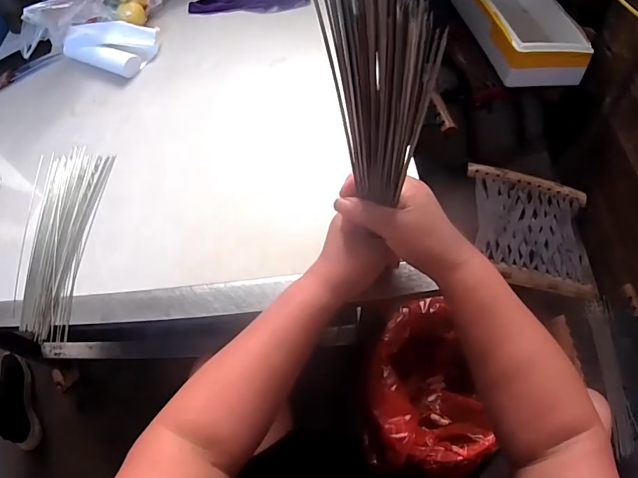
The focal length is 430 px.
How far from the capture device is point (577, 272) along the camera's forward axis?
73.4 cm

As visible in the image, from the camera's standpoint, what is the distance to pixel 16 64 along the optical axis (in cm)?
71.5

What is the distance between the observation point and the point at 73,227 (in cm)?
51.3

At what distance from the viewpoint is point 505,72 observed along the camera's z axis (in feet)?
2.709

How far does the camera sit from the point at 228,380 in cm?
33.1

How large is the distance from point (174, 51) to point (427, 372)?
31.67 inches

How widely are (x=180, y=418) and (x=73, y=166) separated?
17.46 inches

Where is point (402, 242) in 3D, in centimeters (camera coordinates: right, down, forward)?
(7.3, 0.3, 36.7)

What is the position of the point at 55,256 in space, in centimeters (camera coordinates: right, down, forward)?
(-34.9, 2.4, 49.6)

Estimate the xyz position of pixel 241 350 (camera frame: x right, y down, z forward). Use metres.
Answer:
(-0.064, 0.095, 0.352)

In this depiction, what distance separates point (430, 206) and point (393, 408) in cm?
38.9

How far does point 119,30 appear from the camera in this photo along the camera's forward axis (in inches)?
24.82

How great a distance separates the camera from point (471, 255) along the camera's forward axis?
358mm

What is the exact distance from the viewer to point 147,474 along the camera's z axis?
25.3 cm

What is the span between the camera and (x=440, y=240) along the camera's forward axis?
0.359 metres

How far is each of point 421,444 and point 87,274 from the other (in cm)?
55.8
